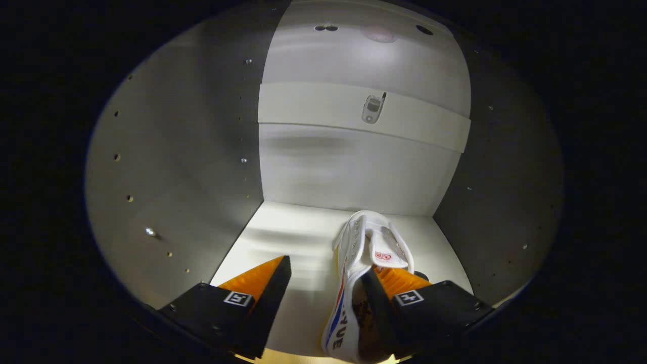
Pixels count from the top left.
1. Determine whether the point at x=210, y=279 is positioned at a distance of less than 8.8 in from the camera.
yes
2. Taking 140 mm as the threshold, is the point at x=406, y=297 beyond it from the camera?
no
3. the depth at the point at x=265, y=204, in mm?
266 mm
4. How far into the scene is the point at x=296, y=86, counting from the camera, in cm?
18.1 cm
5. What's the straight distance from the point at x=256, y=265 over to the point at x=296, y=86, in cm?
25.8 cm
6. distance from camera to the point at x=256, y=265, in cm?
15.2 cm
